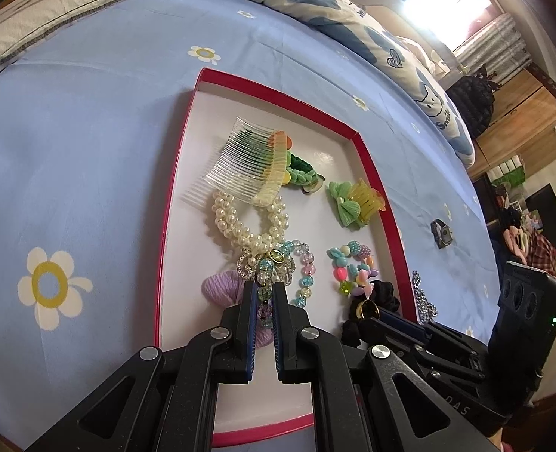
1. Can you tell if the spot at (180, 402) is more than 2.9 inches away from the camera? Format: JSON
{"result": false}
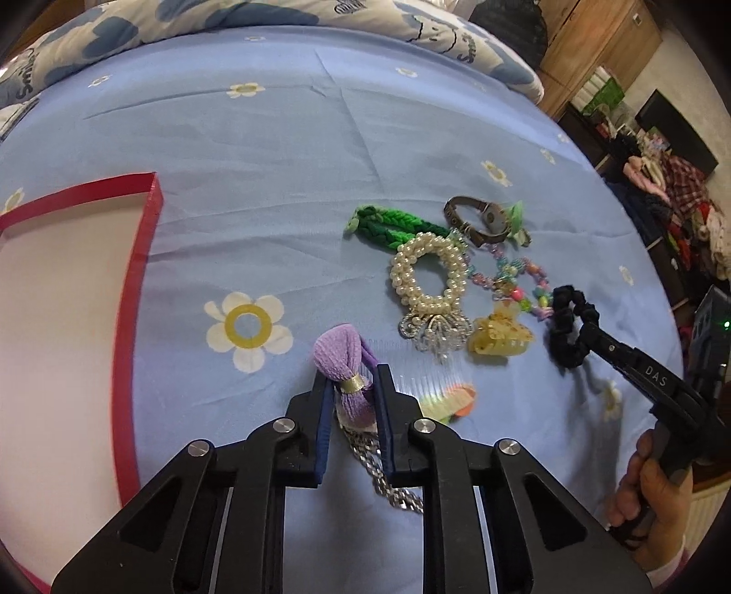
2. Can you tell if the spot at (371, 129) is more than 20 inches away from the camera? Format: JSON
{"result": false}
